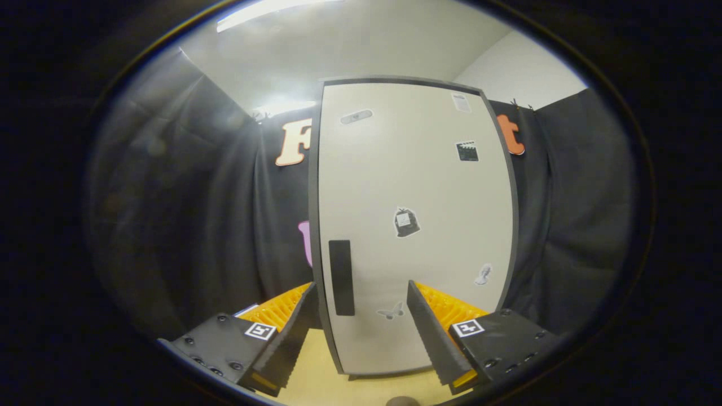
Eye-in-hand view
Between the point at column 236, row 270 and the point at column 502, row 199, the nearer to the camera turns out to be the point at column 502, row 199.
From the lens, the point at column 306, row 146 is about 32 inches away.
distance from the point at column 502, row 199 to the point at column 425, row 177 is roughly 6 inches
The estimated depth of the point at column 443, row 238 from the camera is 10 inches.
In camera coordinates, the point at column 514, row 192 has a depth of 10 inches.
